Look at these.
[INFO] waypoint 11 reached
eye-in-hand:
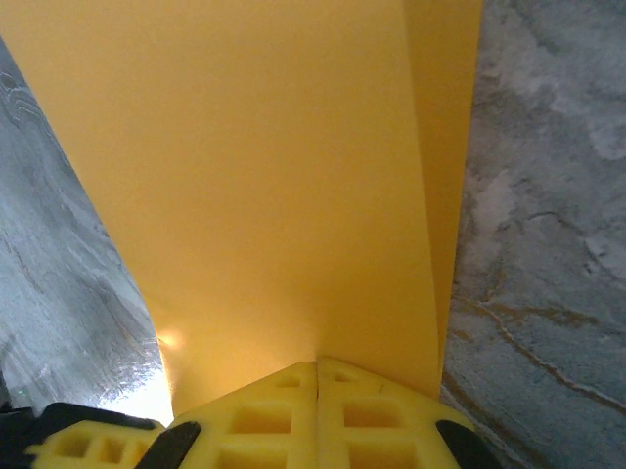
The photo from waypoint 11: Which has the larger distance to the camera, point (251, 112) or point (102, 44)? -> Point (102, 44)
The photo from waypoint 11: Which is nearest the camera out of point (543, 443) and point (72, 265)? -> Point (543, 443)
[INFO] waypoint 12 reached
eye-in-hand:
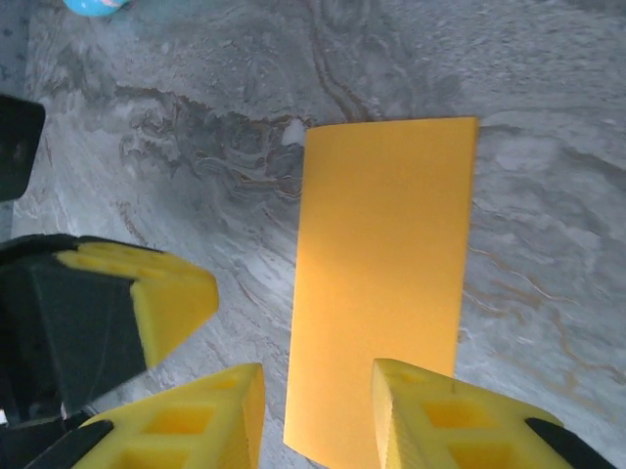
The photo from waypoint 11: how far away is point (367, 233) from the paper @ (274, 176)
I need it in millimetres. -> 24 millimetres
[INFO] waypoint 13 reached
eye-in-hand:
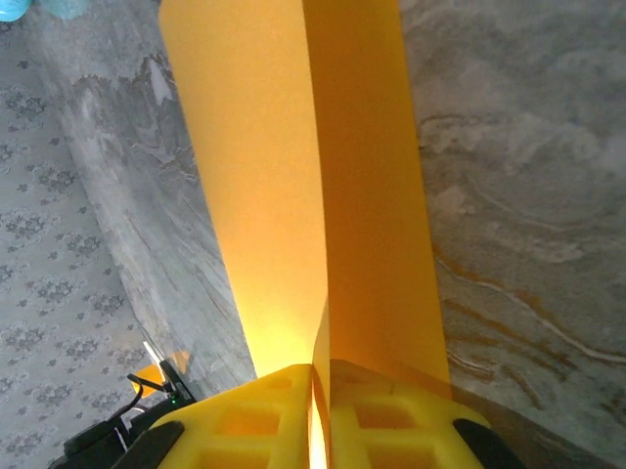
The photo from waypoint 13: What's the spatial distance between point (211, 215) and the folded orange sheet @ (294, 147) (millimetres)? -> 81 millimetres
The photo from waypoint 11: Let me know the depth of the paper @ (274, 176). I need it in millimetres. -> 83 millimetres
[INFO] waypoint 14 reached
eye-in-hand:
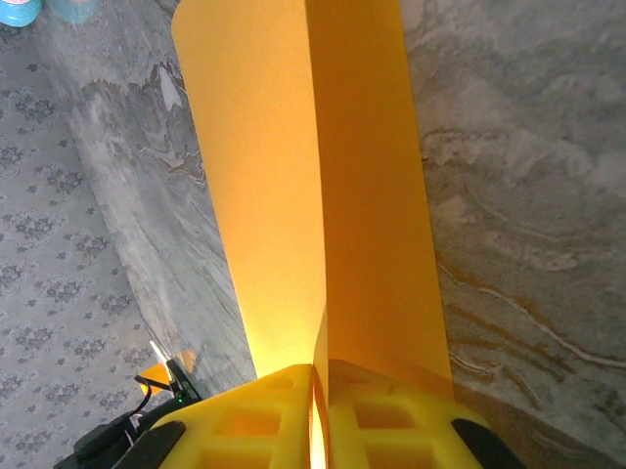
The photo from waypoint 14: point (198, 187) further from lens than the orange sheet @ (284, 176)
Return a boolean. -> True
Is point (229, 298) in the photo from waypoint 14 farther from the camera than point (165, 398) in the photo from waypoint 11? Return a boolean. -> True
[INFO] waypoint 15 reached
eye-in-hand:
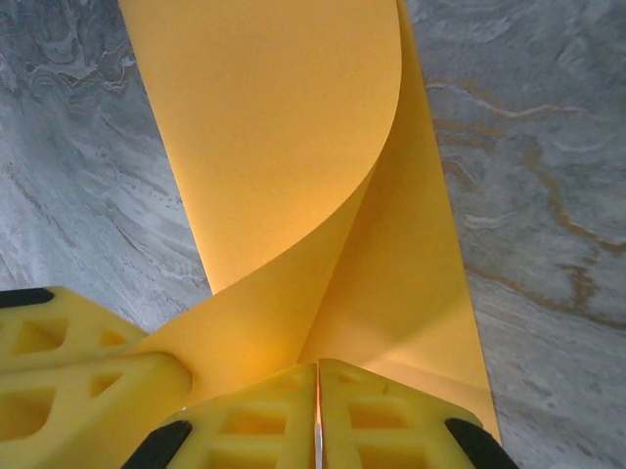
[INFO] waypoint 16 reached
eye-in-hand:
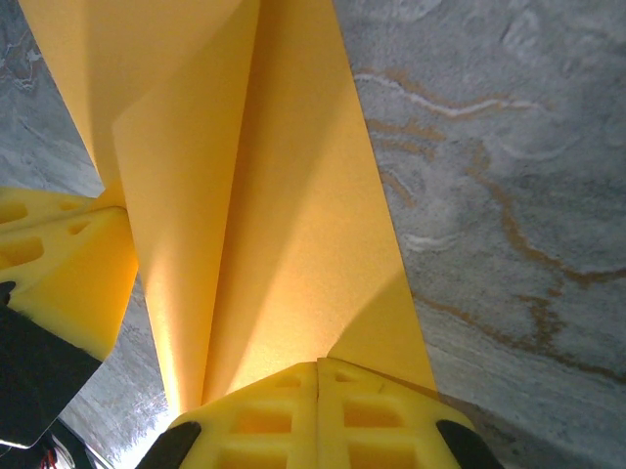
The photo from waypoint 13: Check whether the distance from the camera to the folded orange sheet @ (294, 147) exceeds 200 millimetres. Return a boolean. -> False
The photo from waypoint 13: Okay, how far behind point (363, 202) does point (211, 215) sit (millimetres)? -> 86 millimetres
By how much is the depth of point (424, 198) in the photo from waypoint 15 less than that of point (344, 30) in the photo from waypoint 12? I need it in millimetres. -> 138 millimetres
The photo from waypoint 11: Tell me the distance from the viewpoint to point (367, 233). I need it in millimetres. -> 74 millimetres
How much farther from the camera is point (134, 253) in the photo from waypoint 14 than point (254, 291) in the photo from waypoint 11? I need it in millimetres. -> 357 millimetres
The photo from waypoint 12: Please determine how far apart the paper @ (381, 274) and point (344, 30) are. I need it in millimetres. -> 143 millimetres
